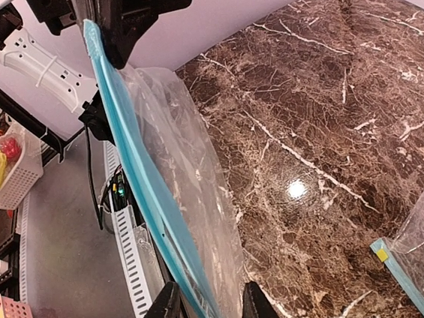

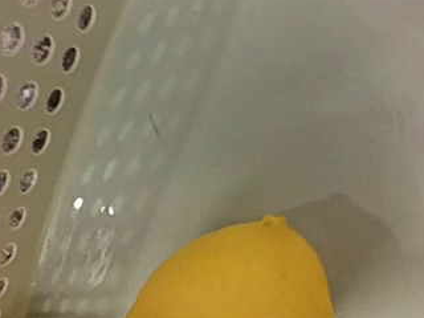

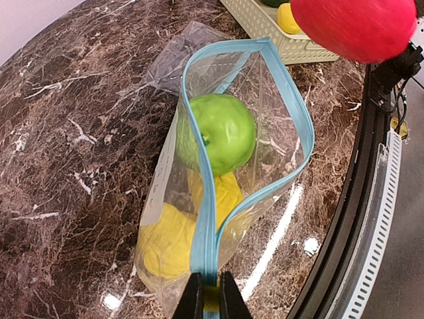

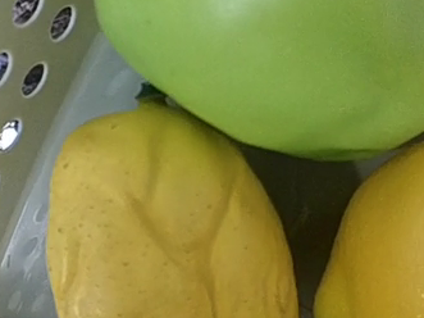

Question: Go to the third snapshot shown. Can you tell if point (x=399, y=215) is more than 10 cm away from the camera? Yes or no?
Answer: yes

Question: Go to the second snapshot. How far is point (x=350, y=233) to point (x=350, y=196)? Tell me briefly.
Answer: approx 1.3 cm

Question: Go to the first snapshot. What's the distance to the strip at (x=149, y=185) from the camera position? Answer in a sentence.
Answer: I'd estimate 8.5 cm.

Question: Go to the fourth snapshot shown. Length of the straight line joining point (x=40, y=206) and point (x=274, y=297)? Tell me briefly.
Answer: Roughly 7.6 cm in a straight line.

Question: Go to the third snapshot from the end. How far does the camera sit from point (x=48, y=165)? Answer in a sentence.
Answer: I'd estimate 15.7 cm.

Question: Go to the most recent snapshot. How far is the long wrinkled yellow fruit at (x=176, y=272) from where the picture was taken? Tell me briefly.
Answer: About 6.9 cm.

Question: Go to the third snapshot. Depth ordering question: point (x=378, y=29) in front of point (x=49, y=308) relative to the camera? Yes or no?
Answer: yes

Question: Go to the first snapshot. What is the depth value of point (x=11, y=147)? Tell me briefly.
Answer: 56.9 cm or so.

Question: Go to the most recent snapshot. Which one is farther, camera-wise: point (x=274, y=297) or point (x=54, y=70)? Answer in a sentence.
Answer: Point (x=54, y=70) sits farther back.

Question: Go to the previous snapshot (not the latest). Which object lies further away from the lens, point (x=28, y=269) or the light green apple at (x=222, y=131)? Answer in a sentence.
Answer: Point (x=28, y=269) is the more distant one.

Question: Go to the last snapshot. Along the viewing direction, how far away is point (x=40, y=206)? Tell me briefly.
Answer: Maybe 12.0 cm.

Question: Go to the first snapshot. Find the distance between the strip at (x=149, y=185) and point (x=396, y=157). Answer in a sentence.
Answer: That's roughly 34.4 cm.

